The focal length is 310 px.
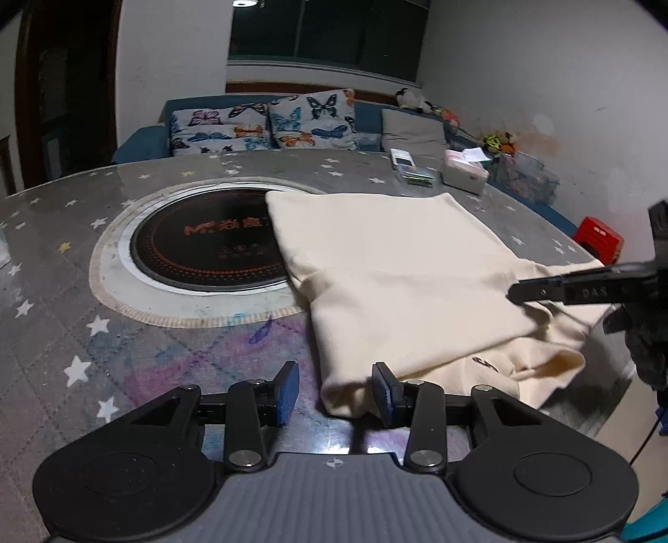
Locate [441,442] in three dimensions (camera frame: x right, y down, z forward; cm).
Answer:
(2.5, 3.5, 6.5)

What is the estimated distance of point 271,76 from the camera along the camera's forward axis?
79.90 inches

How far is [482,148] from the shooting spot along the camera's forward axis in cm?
212.0

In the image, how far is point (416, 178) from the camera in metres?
0.520

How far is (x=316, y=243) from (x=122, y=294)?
18.8cm

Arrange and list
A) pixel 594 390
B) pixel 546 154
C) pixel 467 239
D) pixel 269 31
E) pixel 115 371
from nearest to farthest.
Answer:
pixel 115 371 → pixel 594 390 → pixel 467 239 → pixel 546 154 → pixel 269 31

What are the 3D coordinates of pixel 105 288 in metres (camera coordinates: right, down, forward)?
(-0.201, -0.005, 0.216)

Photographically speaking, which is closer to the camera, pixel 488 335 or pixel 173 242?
pixel 488 335

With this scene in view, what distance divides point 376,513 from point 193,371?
0.527 ft

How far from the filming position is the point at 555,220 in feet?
5.296

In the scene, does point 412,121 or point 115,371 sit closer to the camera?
point 115,371

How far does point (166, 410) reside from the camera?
0.250 ft

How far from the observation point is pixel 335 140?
6.309 feet

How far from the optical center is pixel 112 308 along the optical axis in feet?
0.656

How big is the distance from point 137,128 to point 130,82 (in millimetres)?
345

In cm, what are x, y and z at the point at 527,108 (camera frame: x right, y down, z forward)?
(150.9, -145.5, 176.3)

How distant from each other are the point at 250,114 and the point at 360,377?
198.4 centimetres

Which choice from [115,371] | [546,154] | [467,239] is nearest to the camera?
[115,371]

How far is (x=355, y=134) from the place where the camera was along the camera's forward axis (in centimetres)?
199.7

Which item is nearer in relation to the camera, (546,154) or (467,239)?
(467,239)

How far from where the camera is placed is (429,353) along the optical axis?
18.3 centimetres

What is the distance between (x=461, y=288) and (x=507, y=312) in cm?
4.6

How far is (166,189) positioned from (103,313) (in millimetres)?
269
